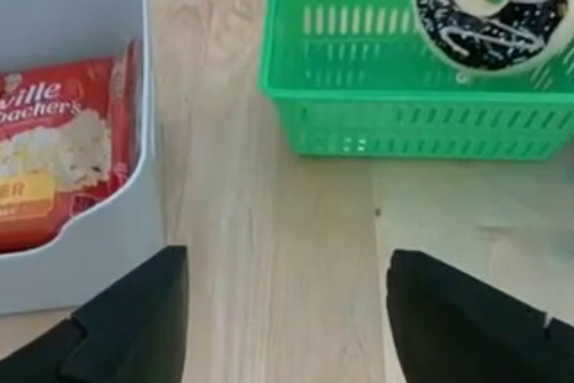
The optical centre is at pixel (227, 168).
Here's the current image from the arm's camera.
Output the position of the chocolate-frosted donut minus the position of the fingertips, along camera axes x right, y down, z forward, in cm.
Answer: (10.6, -7.6, 15.3)
